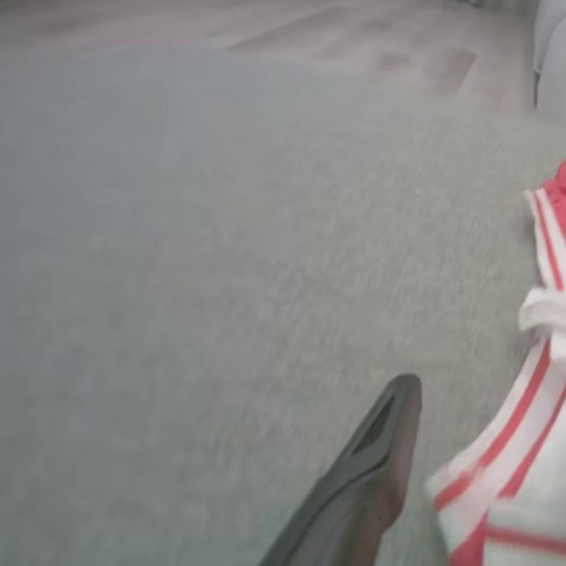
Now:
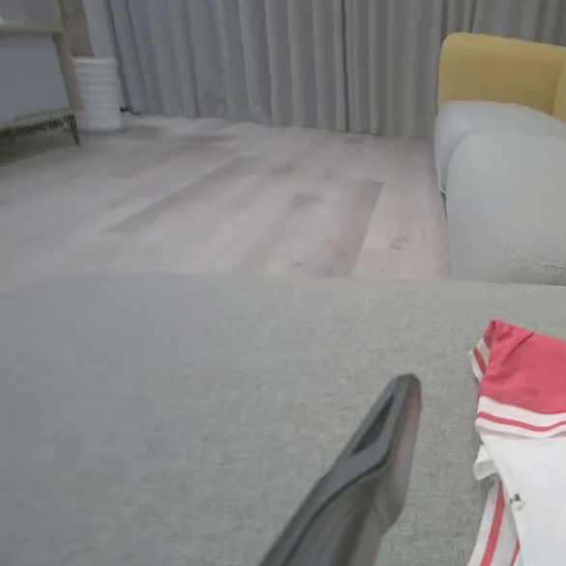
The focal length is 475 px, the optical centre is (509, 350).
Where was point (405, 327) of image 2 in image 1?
[500, 133]
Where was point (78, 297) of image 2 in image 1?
[194, 56]
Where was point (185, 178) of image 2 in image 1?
[279, 18]
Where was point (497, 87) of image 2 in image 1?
out of view
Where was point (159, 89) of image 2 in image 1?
out of view
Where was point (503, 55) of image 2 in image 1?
out of view
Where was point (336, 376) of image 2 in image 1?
[433, 152]
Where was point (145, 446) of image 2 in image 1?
[257, 164]
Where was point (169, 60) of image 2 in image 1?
out of view
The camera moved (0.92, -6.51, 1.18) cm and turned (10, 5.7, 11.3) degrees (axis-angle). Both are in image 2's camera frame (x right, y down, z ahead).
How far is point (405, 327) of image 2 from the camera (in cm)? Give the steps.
In image 1: (500, 133)
Lens distortion: small
Without the rotation = (500, 133) rotated by (-10, -5.7, -11.3) degrees = (422, 235)
Parallax in y = 235 - 327 = -92 px
Pixels from centre = 235 - 350 = -115 px
Depth = (focal length * move down - pixels from centre * move ahead) / parallax = (475 * (-6.51) - (-115) * 1.18) / (-92) = (-3092.25 - (-135.7)) / (-92) = -2956.55 / (-92) = 32.1 cm
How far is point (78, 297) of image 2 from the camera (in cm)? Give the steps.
In image 1: (194, 56)
Lens distortion: too large to triangulate
Depth by eye: about 31.8 cm
